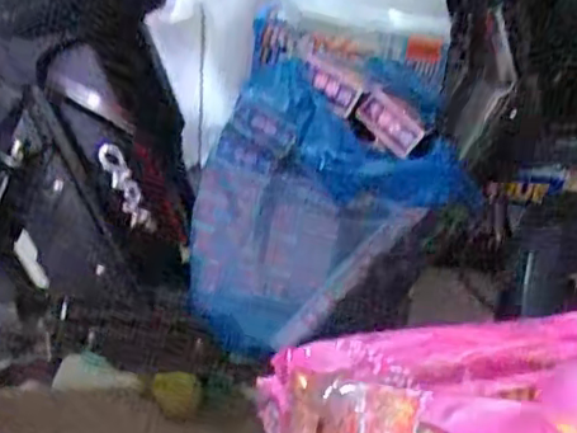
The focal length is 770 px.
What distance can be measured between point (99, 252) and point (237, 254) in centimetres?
18.6

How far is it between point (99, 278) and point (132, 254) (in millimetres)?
63

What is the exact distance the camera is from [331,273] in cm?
100.8

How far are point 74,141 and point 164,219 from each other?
0.494ft

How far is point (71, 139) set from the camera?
977mm

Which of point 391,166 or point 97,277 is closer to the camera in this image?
point 391,166

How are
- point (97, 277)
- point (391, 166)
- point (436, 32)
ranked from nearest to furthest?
point (391, 166)
point (97, 277)
point (436, 32)

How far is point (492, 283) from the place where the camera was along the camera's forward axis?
38.38 inches

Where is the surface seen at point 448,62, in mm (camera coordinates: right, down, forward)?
(261, -246, 1284)

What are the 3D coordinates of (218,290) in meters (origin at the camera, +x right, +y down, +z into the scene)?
(-0.094, 0.102, 1.042)

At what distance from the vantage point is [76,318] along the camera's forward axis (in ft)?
3.535

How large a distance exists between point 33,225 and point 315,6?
821 mm

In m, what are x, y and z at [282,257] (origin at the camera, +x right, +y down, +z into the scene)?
(-0.008, 0.056, 1.025)

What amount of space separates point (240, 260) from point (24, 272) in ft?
0.997

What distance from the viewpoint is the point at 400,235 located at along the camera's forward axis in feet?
3.198

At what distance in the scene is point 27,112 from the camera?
967 millimetres

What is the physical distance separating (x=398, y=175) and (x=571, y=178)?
35.0 centimetres

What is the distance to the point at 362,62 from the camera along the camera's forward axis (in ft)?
4.424

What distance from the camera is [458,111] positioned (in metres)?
1.325

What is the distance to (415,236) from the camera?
0.967m

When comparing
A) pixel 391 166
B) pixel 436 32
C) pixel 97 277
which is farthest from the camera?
pixel 436 32
